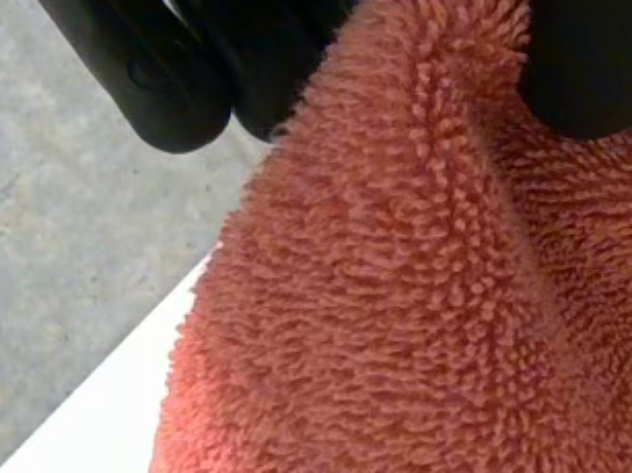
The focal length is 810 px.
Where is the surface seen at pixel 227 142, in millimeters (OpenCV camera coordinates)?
(-71, -77, 658)

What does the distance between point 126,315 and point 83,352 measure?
4.1 cm

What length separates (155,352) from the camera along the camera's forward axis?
1.914 ft

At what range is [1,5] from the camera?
57.5 centimetres

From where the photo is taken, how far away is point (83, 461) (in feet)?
1.73

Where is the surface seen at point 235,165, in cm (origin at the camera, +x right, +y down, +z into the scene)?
(-6.5, -5.9, 66.4)

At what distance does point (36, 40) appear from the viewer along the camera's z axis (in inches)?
23.14

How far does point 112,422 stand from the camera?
0.54 m

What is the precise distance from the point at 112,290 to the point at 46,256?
5.6 cm

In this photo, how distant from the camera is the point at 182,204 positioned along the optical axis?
2.135 ft

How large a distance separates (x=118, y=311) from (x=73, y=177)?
109 millimetres

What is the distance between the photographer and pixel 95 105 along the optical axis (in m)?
0.61

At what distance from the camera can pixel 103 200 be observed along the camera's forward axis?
0.62m
